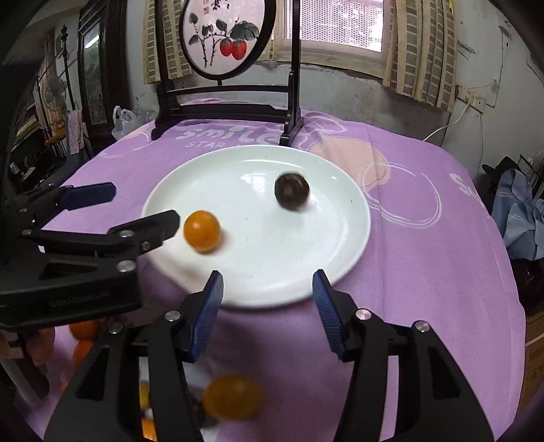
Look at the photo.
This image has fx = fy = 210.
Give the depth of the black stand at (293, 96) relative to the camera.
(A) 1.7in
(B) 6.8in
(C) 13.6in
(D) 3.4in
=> C
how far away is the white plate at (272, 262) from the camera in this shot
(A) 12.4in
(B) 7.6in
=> B
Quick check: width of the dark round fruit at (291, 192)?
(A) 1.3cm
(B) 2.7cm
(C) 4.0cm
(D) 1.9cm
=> C
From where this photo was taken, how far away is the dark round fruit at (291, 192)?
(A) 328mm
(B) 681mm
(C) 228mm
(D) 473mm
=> C
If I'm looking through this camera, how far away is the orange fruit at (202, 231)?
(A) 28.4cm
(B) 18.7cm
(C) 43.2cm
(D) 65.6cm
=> B
